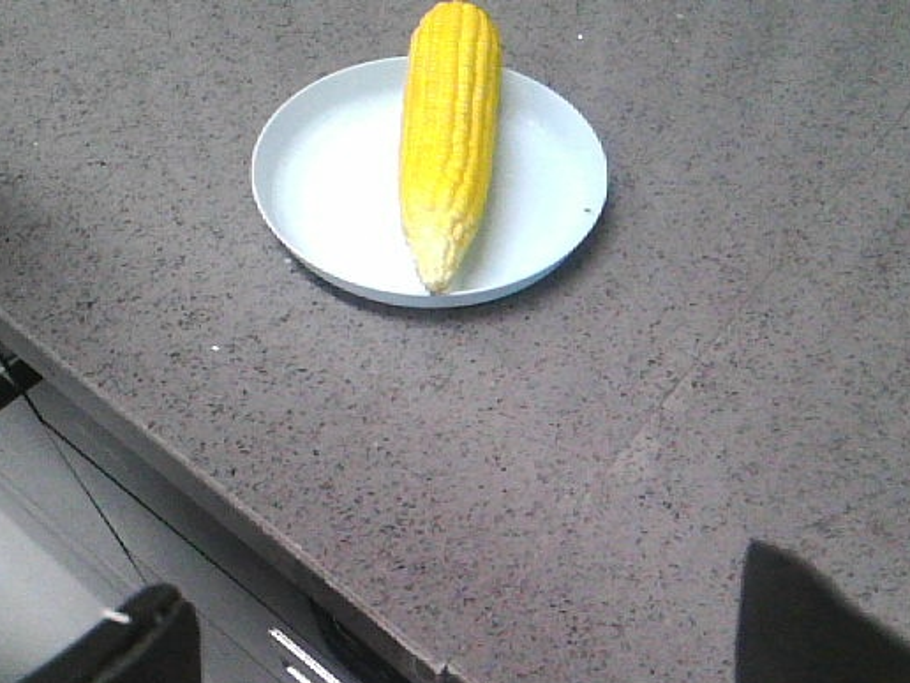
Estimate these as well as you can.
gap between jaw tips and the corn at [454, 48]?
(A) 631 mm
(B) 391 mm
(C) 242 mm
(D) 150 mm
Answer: B
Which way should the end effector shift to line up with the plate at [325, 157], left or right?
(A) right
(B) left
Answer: B
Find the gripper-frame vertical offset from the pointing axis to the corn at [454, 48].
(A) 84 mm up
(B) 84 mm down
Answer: A
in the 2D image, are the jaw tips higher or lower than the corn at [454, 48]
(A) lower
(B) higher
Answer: A
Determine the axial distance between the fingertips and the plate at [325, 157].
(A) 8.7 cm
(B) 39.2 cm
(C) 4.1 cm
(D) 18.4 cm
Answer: B
